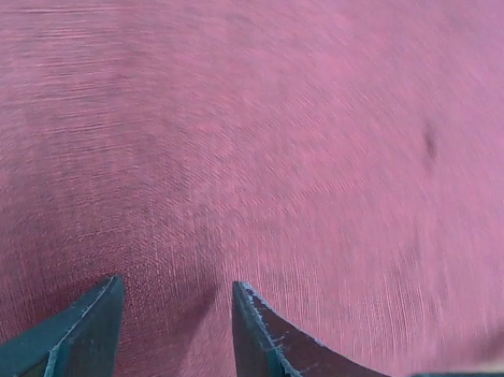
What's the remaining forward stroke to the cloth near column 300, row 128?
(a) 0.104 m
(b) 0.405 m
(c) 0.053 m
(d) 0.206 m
c
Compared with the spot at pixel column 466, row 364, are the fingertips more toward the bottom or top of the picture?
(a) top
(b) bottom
a
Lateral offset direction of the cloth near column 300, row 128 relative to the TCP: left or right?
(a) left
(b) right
b
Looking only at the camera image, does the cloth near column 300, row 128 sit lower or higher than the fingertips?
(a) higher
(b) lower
a
